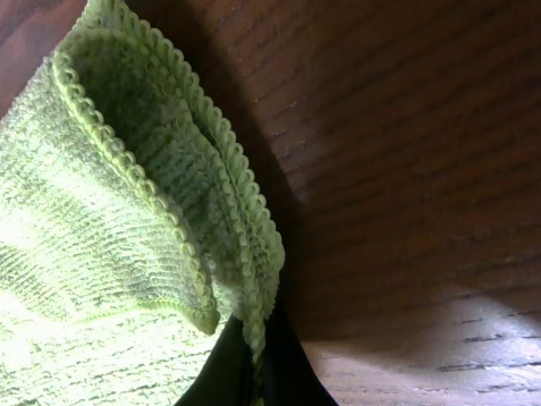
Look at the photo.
Q: Is distance camera to the surface at (113, 113) smaller than 0.11 metres?
A: Yes.
Q: Which sits further from the lens, the surface at (255, 285) or the surface at (449, 79)? Answer in a sentence.
A: Of the surface at (449, 79) and the surface at (255, 285), the one with the larger depth is the surface at (255, 285).
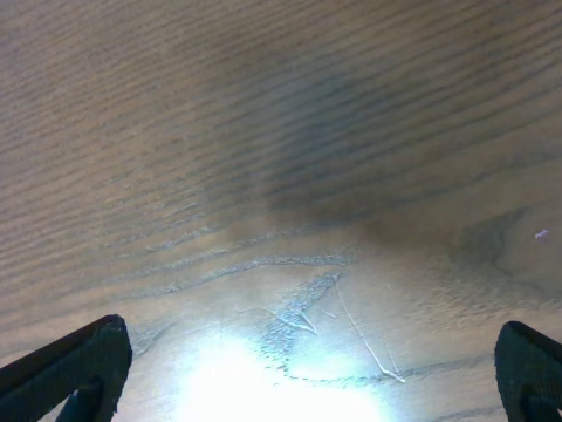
Q: Is distance camera to the surface at (90, 162) smaller than 0.08 metres?
A: No.
Q: Which sits further from the lens, the surface at (56, 354) or the surface at (255, 295)? Answer in a sentence.
A: Of the surface at (255, 295) and the surface at (56, 354), the one with the larger depth is the surface at (255, 295).
